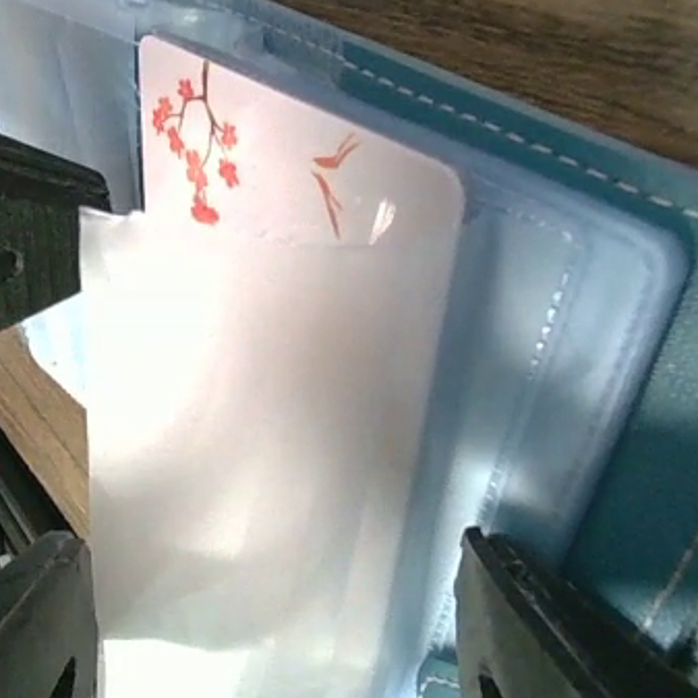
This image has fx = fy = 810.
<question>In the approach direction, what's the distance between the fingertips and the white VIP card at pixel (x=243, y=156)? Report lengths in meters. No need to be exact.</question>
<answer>0.02 m</answer>
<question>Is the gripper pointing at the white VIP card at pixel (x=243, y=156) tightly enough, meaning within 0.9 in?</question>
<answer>No</answer>
